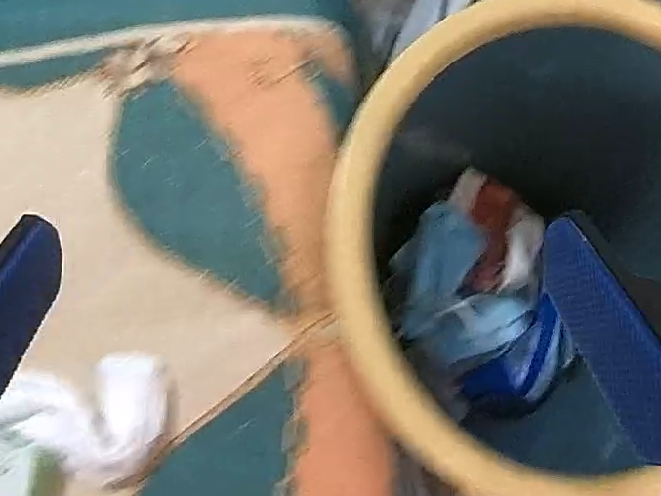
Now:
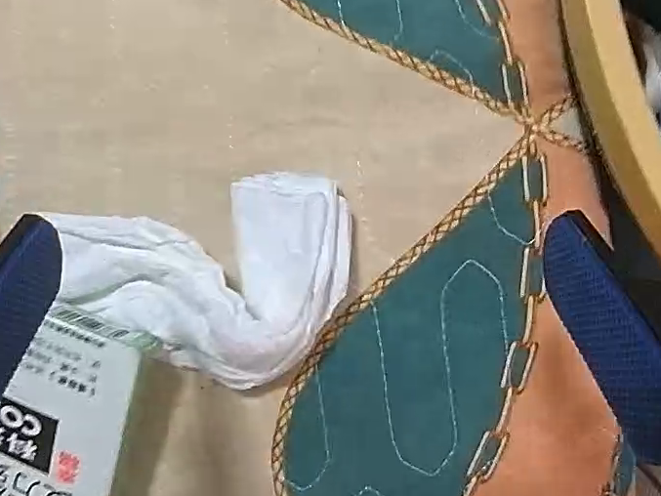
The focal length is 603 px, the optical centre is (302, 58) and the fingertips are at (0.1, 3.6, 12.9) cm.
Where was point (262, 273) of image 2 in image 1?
[114, 416]
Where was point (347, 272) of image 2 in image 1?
[163, 421]
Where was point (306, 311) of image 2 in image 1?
[138, 443]
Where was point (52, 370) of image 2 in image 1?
out of view
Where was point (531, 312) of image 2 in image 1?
[290, 462]
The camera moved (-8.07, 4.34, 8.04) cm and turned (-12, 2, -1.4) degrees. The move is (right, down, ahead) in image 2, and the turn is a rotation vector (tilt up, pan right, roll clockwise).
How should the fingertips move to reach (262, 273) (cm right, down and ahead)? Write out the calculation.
In image 1: (114, 416)
Lens distortion: too large to triangulate
Depth ≈ 15.9 cm
Right of the camera ≈ -1.1 cm
Down from the camera ≈ 6.0 cm
Offset = (right, down, depth) − fingertips = (-1.1, 6.0, 15.9) − (0.1, 3.6, 12.9) = (-1.2, 2.4, 3.0) cm
Between the fingers? no
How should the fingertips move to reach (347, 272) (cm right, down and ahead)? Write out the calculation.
In image 1: (163, 421)
Lens distortion: too large to triangulate
Depth ≈ 15.5 cm
Right of the camera ≈ 1.2 cm
Down from the camera ≈ 5.8 cm
Offset = (right, down, depth) − fingertips = (1.2, 5.8, 15.5) − (0.1, 3.6, 12.9) = (1.1, 2.2, 2.6) cm
Between the fingers? no
